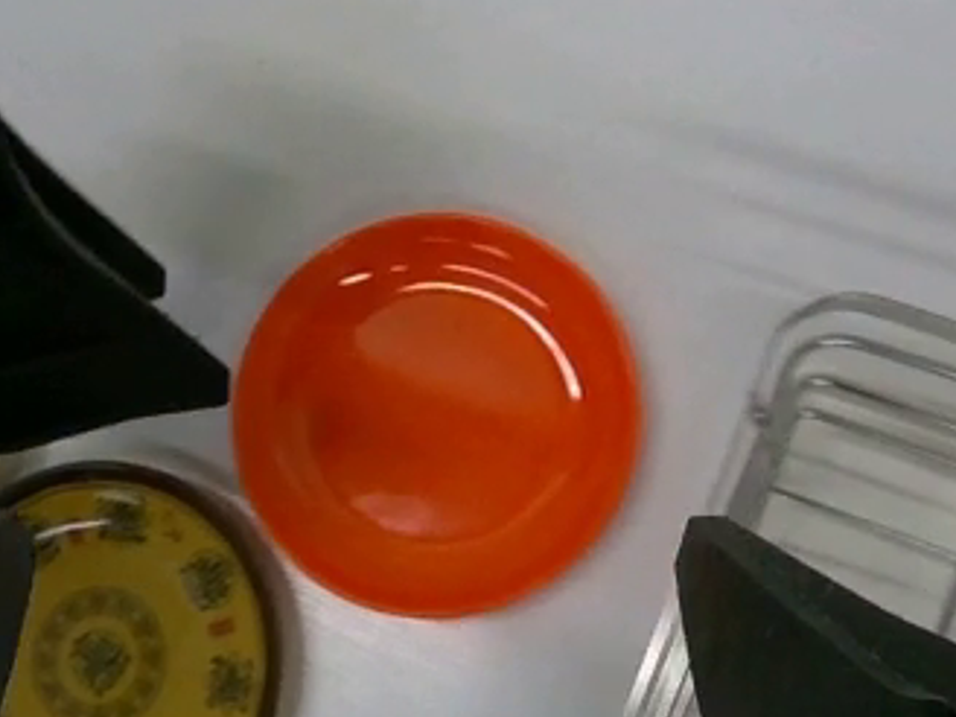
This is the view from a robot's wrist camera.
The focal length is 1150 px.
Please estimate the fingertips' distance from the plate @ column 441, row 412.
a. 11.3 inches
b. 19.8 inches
a

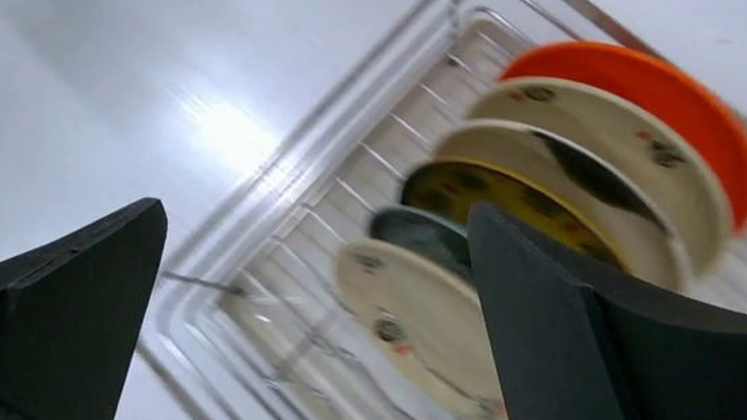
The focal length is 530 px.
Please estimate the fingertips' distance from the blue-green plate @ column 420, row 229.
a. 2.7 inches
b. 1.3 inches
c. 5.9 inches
c

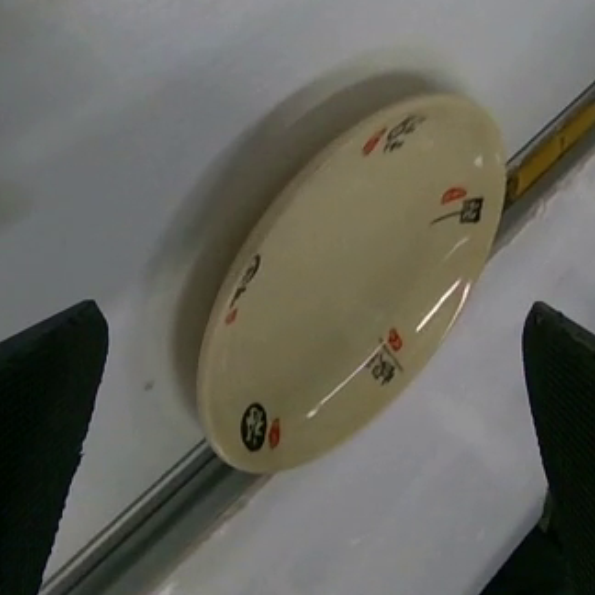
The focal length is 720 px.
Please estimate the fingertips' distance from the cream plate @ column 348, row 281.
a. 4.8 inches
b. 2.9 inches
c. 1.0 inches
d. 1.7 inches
a

